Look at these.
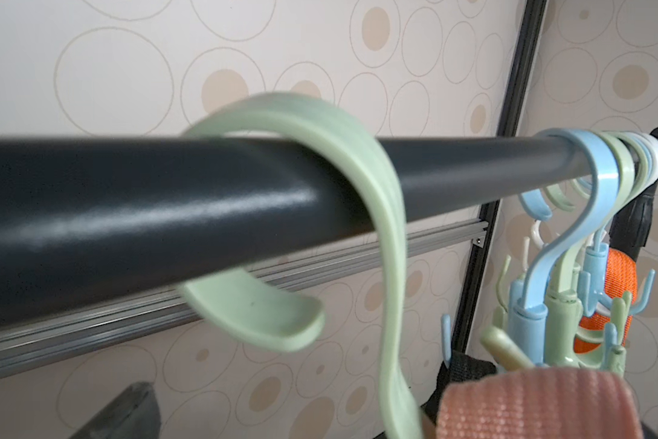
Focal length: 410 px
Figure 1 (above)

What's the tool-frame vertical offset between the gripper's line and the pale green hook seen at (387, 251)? up 4.1 cm
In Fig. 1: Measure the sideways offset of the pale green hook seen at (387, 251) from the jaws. right 0.5 cm
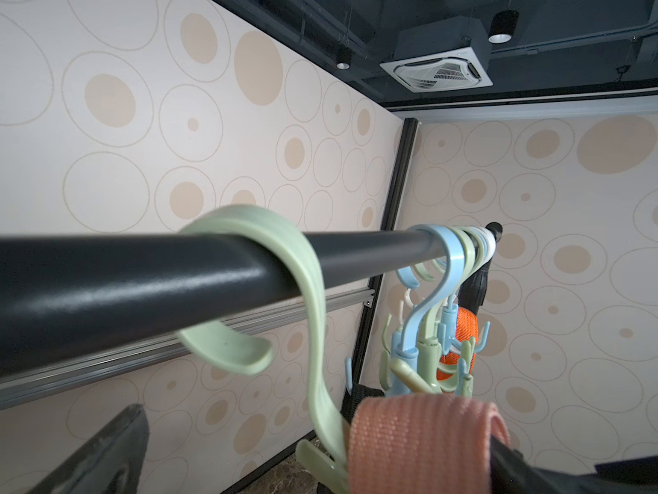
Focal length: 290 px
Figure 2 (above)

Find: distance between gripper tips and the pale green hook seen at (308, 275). 5.1 cm
